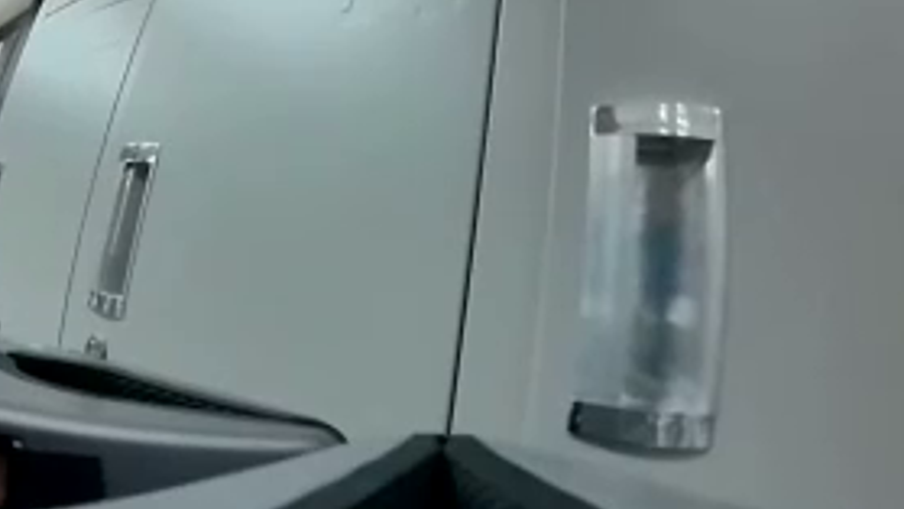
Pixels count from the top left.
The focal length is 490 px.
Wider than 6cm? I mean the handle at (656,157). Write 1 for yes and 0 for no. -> 0
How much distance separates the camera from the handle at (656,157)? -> 6.6in
